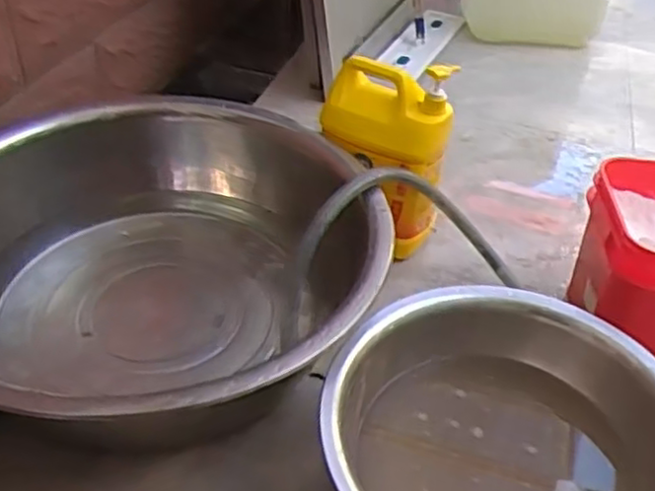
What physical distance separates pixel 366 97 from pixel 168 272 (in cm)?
38.0

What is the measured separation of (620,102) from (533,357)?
104.9 centimetres

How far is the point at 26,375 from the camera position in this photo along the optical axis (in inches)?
35.69

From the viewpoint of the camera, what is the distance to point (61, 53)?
115.0 cm

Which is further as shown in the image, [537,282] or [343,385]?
[537,282]

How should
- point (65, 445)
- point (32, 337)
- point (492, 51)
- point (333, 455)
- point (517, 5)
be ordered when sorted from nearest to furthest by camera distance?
point (333, 455) < point (65, 445) < point (32, 337) < point (517, 5) < point (492, 51)

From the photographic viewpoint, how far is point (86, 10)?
1.176m

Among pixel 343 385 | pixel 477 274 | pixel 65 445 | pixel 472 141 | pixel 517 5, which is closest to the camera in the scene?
pixel 343 385

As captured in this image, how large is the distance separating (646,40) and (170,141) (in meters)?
1.580

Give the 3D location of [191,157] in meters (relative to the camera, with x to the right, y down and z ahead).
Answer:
(-0.181, -0.118, 0.956)

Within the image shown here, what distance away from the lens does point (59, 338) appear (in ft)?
3.162

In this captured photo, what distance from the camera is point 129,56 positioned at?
1.345 meters

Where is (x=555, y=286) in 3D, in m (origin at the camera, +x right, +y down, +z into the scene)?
(0.383, 0.069, 1.182)

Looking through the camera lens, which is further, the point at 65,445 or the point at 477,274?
the point at 477,274

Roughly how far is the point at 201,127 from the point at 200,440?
15.52 inches

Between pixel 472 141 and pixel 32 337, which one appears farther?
pixel 472 141

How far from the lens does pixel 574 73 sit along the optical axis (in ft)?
5.745

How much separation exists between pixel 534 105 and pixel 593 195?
67.5 cm

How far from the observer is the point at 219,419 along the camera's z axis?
34.62 inches

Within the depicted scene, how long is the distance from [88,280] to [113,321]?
91 mm

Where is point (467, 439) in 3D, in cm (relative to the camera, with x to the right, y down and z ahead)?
(16.0, 22.2, 81.0)

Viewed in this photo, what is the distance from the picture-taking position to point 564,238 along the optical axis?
1.228 m

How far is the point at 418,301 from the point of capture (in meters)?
0.866
